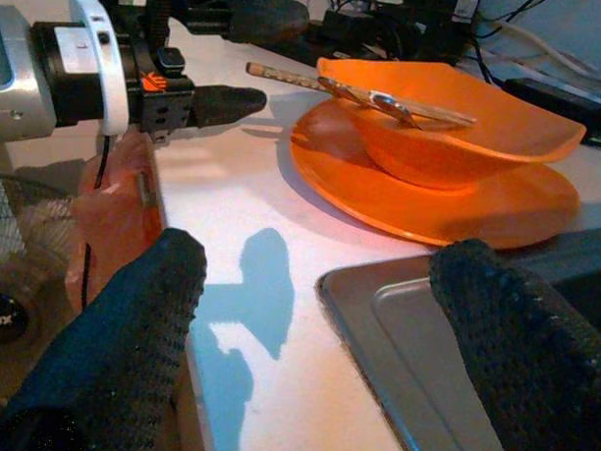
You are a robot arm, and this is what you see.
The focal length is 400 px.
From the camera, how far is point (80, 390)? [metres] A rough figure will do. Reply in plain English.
In this image, the depth of point (80, 390) is roughly 0.05 m.
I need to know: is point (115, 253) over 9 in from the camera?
yes
